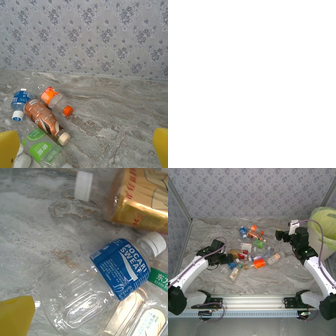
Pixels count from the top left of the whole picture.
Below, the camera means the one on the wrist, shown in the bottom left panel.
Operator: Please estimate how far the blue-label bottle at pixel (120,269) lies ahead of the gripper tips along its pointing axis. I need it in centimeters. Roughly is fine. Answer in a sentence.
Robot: Moving straight along its axis, the tool tip reaches the level of the blue-label bottle at pixel (120,269) after 6 cm.
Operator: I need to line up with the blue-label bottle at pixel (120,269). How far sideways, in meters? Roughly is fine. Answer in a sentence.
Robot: Measured left/right from the fingertips, the blue-label bottle at pixel (120,269) sits 0.02 m right.
